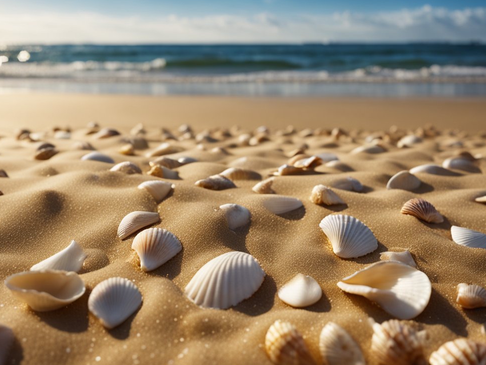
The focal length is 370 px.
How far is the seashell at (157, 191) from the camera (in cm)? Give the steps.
Opposite edges: (141, 183), (164, 199)
Real span ~ 2.6 cm
Span in pixels = sqrt((164 - 141)**2 + (199 - 183)**2) = 28 px
Distance = focal length * real span / span in pixels = 370 * 2.6 / 28 = 34.4 cm
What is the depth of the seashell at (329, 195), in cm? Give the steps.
Opposite edges: (309, 198), (345, 203)
Real span ~ 3.3 cm
Span in pixels = sqrt((345 - 309)**2 + (203 - 198)**2) = 36 px
Distance = focal length * real span / span in pixels = 370 * 3.3 / 36 = 33.9 cm
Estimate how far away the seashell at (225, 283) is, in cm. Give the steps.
Opposite edges: (191, 301), (257, 260)
Real span ~ 4.9 cm
Span in pixels = sqrt((257 - 191)**2 + (301 - 260)**2) = 78 px
Distance = focal length * real span / span in pixels = 370 * 4.9 / 78 = 23.2 cm
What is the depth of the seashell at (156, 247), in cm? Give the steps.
Opposite edges: (140, 267), (181, 243)
Real span ~ 3.4 cm
Span in pixels = sqrt((181 - 140)**2 + (267 - 243)**2) = 48 px
Distance = focal length * real span / span in pixels = 370 * 3.4 / 48 = 26.2 cm
